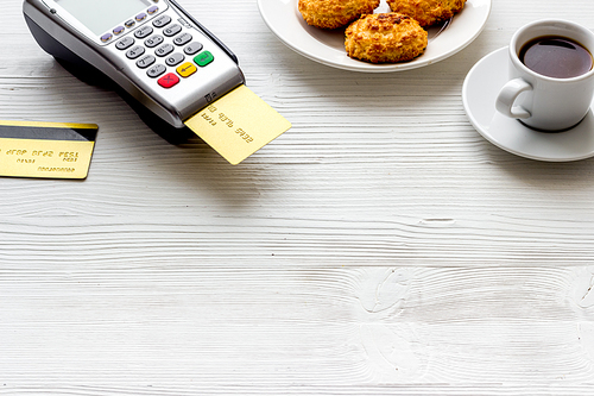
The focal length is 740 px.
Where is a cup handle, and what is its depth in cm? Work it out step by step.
Position in the image: (511, 98)
Edge pixels: (509, 115), (517, 79)
Size in pixels = √((517 − 509)² + (115 − 79)²) = 37 px
Real size ≈ 2.6 cm
Distance from the camera = focal length × real size / size in pixels = 740 × 2.6 / 37 = 52.0 cm
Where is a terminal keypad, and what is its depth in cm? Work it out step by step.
Position in the image: (165, 51)
Edge pixels: (121, 38), (212, 62)
Size in pixels = √((212 − 121)² + (62 − 38)²) = 94 px
Real size ≈ 6.7 cm
Distance from the camera = focal length × real size / size in pixels = 740 × 6.7 / 94 = 52.7 cm
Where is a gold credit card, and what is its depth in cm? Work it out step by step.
Position in the image: (238, 124)
Edge pixels: (189, 127), (290, 123)
Size in pixels = √((290 − 189)² + (127 − 123)²) = 101 px
Real size ≈ 6.9 cm
Distance from the camera = focal length × real size / size in pixels = 740 × 6.9 / 101 = 50.6 cm
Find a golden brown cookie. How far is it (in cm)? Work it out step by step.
Position in the image: (385, 38)
Edge pixels: (345, 39), (427, 38)
Size in pixels = √((427 − 345)² + (39 − 38)²) = 82 px
Real size ≈ 6.2 cm
Distance from the camera = focal length × real size / size in pixels = 740 × 6.2 / 82 = 56.0 cm
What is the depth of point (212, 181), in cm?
53.3
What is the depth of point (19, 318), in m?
0.480
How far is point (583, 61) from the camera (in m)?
0.511
